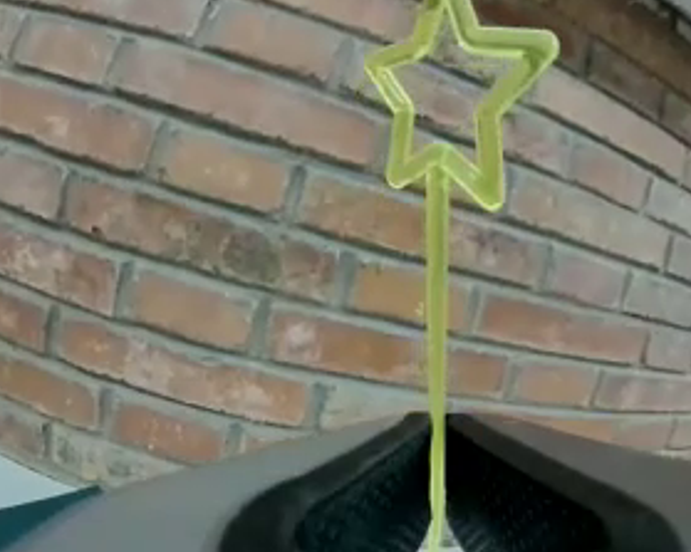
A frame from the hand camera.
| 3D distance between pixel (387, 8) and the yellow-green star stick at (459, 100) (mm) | 106 |
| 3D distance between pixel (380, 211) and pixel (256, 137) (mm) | 119 |
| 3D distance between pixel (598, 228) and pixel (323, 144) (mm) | 291 |
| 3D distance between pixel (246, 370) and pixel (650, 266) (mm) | 444 |
